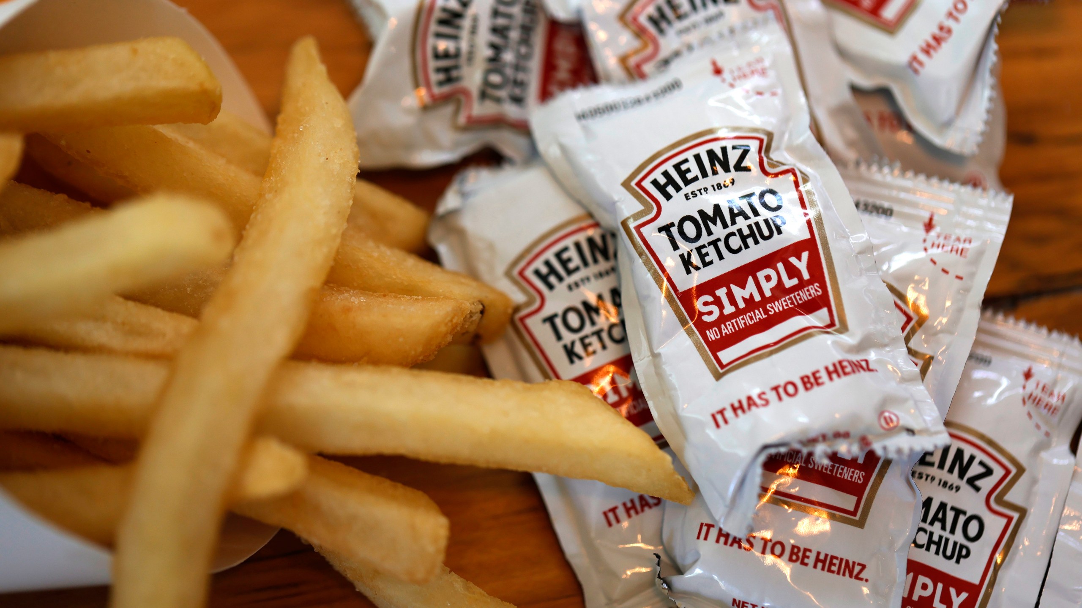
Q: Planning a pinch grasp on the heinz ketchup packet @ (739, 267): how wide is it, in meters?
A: About 0.044 meters.
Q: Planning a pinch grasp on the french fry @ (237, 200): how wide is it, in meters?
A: About 0.008 meters.
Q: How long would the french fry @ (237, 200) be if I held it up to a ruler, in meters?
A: About 0.078 meters.
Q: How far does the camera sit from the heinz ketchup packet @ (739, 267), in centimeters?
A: About 12.9 centimeters.
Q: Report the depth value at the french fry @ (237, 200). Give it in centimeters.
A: About 11.9 centimeters.
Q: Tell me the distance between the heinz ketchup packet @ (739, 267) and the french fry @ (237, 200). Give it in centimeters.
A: About 8.4 centimeters.
